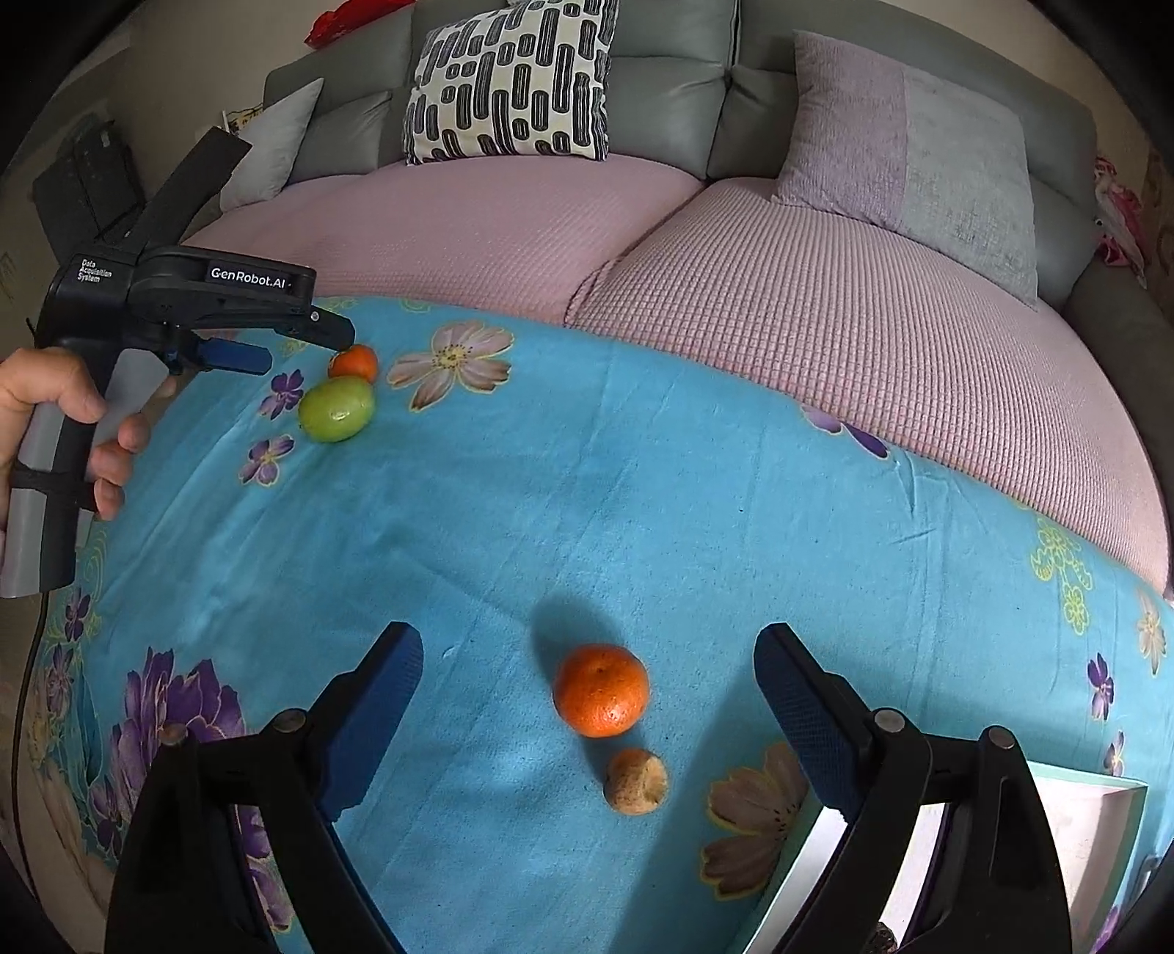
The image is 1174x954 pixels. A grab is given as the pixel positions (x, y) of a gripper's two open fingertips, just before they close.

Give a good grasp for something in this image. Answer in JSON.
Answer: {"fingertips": [[584, 815], [683, 746]]}

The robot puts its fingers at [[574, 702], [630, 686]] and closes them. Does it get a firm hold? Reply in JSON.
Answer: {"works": false, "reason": "too_narrow"}

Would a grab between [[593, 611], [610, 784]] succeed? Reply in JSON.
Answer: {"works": false, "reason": "blocked"}

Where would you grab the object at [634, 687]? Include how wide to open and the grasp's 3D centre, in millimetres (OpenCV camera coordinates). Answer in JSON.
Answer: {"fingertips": [[528, 704], [674, 682]], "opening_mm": 57, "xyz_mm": [7, 73, 161]}

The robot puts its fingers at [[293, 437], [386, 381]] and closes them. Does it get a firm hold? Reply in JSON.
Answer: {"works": true}

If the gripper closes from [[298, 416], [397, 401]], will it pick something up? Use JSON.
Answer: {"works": true}

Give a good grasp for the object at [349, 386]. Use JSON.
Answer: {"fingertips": [[290, 440], [397, 391]]}

